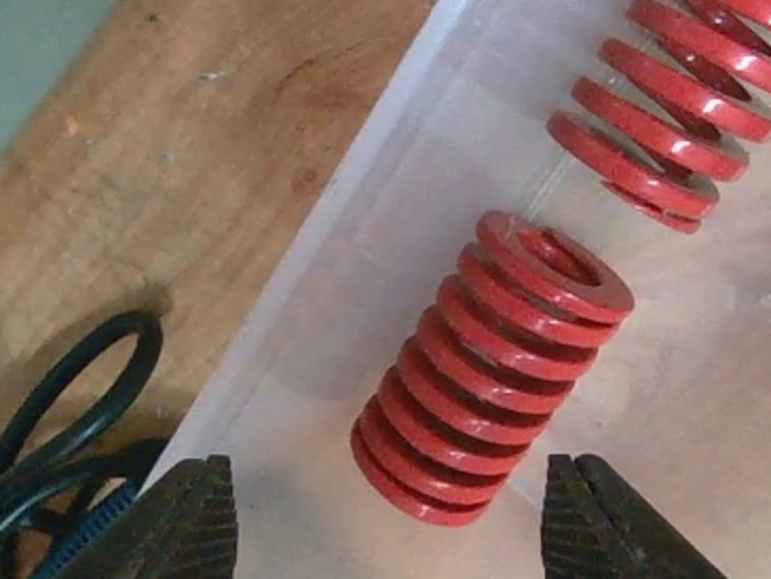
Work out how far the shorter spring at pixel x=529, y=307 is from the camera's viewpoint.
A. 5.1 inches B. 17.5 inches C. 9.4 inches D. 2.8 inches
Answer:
A.
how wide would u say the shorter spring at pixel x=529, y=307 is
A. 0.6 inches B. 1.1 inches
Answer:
B.
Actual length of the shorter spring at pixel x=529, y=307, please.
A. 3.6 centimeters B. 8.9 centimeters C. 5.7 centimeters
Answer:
C.
